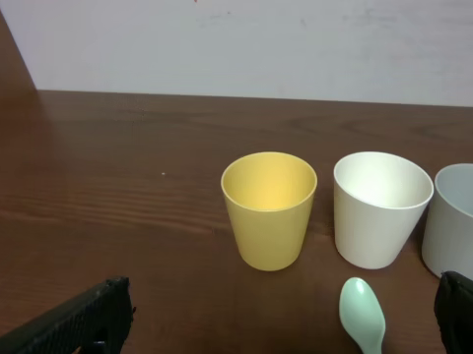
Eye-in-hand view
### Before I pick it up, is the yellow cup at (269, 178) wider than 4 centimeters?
Yes

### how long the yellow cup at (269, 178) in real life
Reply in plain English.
Somewhere around 10.1 centimeters.

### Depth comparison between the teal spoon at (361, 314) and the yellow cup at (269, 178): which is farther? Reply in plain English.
The yellow cup, by depth.

